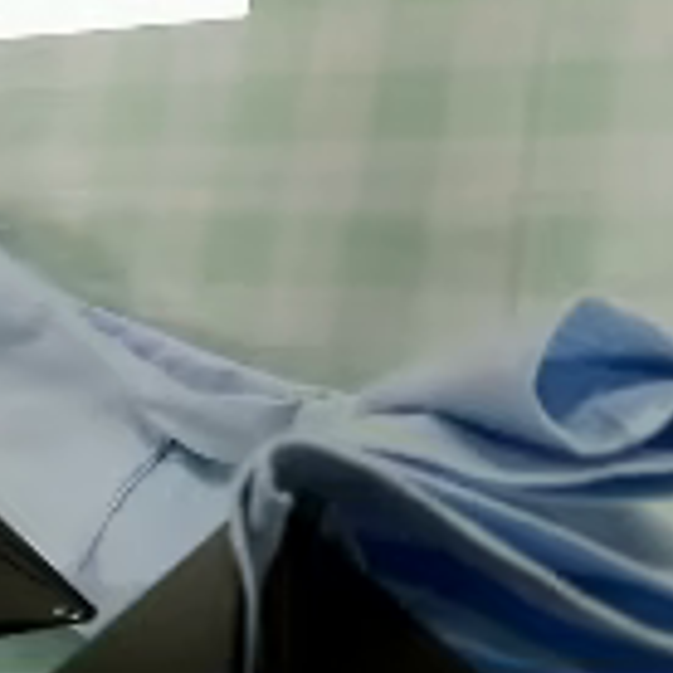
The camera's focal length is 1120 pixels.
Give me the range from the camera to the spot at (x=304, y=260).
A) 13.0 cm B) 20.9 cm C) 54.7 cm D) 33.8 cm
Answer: C
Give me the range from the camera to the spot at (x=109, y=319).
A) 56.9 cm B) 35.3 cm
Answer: A
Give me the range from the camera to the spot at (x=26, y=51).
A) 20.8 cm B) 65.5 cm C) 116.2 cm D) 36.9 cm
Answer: B
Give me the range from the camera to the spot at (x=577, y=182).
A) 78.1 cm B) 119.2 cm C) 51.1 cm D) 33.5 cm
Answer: C
